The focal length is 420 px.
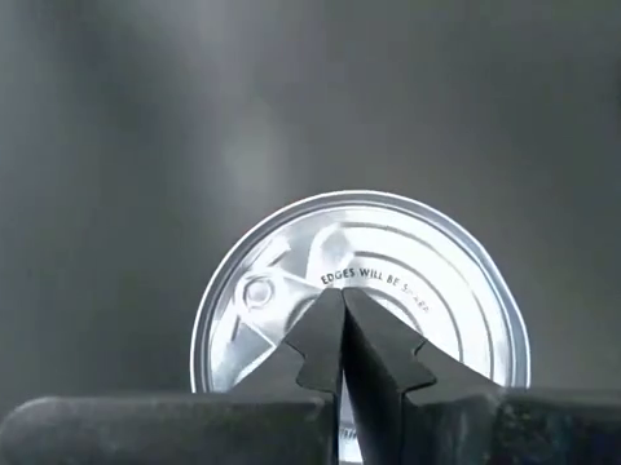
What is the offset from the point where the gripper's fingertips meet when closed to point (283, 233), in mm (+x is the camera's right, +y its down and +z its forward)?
(-18, -20, 25)

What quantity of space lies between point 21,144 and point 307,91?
10.0 cm

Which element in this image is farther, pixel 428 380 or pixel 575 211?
pixel 575 211

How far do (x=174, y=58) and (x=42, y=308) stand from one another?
0.10 m

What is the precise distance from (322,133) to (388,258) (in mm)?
49

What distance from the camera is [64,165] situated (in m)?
0.14

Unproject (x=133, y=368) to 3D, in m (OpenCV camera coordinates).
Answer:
(-0.056, 0.043, 0.131)

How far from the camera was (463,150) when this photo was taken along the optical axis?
147 millimetres

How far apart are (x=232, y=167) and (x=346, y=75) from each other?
0.05 metres

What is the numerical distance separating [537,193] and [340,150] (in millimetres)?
70

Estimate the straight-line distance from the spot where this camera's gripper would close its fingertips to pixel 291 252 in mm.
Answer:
31

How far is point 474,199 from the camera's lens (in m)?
0.14

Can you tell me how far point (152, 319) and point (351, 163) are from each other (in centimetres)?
8.4

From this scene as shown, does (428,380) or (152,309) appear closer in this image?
(428,380)

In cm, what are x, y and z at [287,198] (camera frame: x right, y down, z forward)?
(-0.8, -1.2, 14.2)

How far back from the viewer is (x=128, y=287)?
0.14 m

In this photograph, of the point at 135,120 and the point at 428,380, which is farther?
the point at 135,120

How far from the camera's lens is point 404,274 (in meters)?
0.13

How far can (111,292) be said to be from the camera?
0.13 meters

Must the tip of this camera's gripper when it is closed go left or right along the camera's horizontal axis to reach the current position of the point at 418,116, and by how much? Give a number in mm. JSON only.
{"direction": "right", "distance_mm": 29}

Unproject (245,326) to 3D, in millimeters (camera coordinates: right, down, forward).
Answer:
(-20, 29, 128)

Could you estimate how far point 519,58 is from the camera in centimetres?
15.4

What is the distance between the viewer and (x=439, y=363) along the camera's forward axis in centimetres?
6.6

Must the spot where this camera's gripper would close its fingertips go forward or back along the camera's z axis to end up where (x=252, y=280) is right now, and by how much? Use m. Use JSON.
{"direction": "forward", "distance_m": 0.022}

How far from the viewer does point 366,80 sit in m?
0.15
